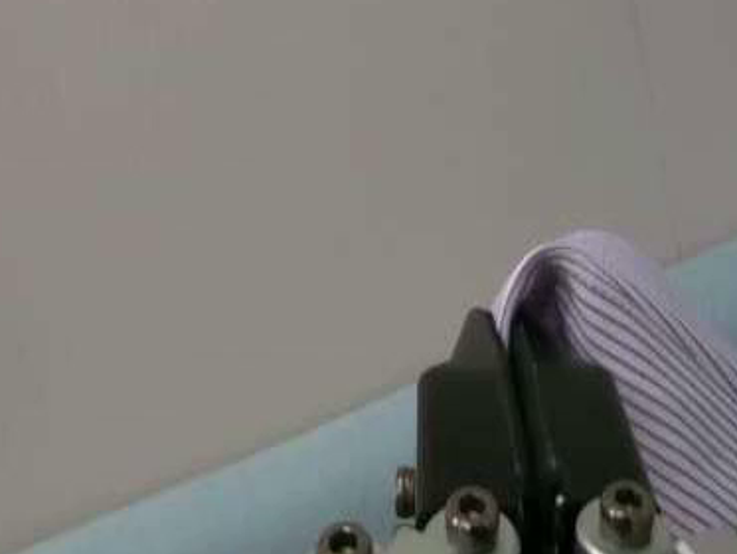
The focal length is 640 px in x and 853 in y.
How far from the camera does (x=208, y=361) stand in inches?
21.06

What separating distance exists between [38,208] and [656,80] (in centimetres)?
48.9

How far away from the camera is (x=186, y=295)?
534 millimetres

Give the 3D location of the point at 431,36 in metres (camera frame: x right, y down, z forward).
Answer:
(0.049, -0.134, 0.492)

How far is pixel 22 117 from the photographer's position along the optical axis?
0.539m

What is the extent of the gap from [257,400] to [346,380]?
75 millimetres

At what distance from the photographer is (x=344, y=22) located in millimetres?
500

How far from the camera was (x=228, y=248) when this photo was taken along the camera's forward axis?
525 millimetres

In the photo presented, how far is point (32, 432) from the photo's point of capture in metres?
0.563

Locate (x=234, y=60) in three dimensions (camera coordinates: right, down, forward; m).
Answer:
(-0.100, -0.122, 0.513)

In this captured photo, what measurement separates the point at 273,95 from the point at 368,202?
0.308 ft

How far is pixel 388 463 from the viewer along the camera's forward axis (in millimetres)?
493

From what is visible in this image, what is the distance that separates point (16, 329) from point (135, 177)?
0.465ft

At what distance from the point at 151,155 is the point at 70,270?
0.325 ft

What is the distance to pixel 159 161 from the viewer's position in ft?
1.730

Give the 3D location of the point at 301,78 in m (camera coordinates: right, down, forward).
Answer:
(-0.049, -0.112, 0.507)

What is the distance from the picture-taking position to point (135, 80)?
52.5cm

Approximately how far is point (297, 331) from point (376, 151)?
0.407ft
